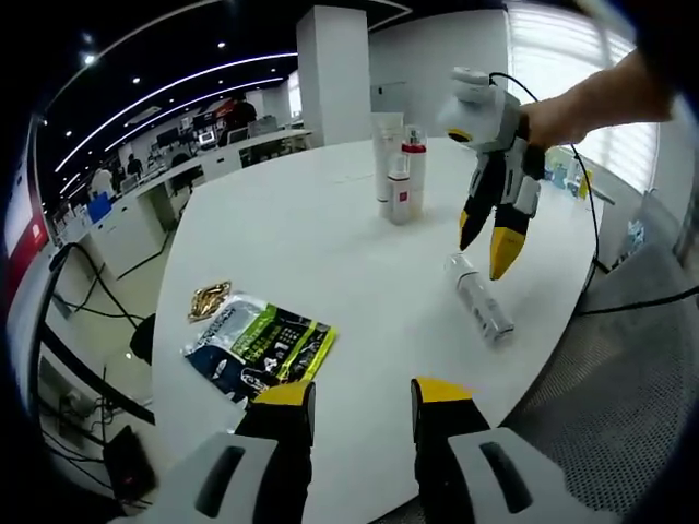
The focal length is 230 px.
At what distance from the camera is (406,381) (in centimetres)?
18.3

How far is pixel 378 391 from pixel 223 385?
14.9 cm

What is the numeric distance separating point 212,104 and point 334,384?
5.526 m

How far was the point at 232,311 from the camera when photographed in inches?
9.78

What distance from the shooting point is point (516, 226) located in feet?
0.548

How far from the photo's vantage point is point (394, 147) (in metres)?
0.323

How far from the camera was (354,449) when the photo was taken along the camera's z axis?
14.1 centimetres

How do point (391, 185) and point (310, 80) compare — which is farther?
point (310, 80)

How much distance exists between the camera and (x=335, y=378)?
0.189 metres

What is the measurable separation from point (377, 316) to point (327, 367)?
0.076 metres

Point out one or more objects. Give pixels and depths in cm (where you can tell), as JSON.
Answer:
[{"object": "clear cylindrical bottle", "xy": [482, 296]}, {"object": "tall white tube", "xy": [387, 153], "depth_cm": 32.5}, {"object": "small gold-coloured packet", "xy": [208, 299], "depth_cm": 26.7}, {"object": "round white table", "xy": [328, 240], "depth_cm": 35.3}]

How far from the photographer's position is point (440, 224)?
377mm

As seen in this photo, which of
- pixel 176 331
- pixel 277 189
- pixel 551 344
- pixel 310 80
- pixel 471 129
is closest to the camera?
pixel 471 129

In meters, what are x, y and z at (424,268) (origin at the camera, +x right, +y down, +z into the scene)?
(0.084, -0.010, 0.294)

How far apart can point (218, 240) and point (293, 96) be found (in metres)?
5.400

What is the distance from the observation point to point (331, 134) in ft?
7.773

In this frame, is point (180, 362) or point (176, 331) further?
point (176, 331)

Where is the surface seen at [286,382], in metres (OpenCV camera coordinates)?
(-0.066, 0.096, 0.184)
